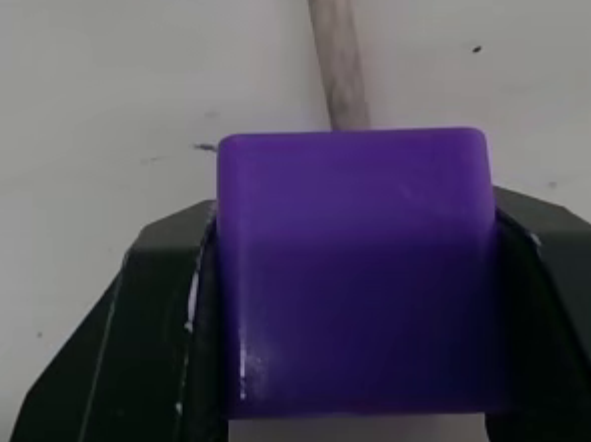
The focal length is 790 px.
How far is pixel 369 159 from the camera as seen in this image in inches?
3.25

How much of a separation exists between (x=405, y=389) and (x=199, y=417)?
0.80 inches

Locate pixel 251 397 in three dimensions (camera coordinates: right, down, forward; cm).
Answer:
(-0.4, 1.7, 7.8)

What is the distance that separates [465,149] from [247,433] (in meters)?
0.040

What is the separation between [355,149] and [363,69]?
0.028 m

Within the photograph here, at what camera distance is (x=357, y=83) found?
0.102 meters

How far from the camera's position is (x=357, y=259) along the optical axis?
0.079 meters

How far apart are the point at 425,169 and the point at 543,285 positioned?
0.018m

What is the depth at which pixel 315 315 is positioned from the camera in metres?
0.078

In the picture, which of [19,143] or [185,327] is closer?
[185,327]

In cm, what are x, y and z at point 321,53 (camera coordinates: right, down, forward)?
(0.3, -2.2, 10.3)

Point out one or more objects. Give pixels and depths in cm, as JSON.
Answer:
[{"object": "purple block", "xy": [357, 269], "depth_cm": 7.9}]

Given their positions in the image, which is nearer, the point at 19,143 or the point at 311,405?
the point at 311,405

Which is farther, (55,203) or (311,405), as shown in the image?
(55,203)

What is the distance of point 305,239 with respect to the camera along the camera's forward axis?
8.0 centimetres

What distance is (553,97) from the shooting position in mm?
111

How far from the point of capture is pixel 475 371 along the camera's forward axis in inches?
3.01

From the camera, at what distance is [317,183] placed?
8.2 centimetres
